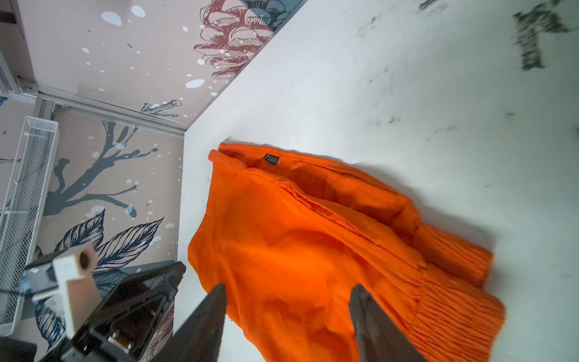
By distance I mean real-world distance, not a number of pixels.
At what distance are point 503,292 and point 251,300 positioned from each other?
11.99 inches

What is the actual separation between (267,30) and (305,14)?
0.422ft

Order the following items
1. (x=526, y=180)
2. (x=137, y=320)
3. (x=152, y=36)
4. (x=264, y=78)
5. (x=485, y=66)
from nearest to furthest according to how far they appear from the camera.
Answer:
1. (x=526, y=180)
2. (x=485, y=66)
3. (x=137, y=320)
4. (x=264, y=78)
5. (x=152, y=36)

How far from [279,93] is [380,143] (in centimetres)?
21.4

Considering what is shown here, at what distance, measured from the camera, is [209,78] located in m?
0.570

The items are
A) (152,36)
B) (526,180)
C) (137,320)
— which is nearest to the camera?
(526,180)

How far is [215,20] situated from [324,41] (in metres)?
0.262

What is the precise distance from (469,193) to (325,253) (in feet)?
0.445

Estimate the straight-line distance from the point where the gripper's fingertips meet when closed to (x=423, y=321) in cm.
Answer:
12.5

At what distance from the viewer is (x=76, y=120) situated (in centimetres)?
61.7

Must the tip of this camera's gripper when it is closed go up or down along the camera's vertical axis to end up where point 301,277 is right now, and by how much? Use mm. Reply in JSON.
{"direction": "down", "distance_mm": 76}

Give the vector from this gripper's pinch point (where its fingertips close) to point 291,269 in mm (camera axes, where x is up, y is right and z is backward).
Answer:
(-72, 5, -196)

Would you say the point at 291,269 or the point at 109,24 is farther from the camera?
the point at 109,24

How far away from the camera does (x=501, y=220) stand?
0.153 metres

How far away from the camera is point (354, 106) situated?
25.4 cm

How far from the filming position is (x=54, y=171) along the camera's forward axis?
1.869ft

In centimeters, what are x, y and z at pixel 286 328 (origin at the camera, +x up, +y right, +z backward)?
(-17.8, -0.3, -25.8)

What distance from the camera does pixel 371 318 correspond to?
0.072m

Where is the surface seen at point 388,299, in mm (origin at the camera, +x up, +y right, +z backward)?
(-92, 80, -164)

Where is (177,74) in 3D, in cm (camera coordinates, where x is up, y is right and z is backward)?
(26.5, -30.3, -55.6)

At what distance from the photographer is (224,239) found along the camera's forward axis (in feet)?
1.492

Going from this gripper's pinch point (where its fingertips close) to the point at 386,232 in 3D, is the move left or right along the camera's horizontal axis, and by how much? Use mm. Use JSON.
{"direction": "right", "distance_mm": 84}

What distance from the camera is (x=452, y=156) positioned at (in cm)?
17.8

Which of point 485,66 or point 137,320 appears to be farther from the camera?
point 137,320

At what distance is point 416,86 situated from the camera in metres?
0.204

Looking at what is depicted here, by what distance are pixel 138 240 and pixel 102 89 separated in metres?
0.446

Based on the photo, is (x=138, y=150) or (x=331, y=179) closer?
(x=331, y=179)
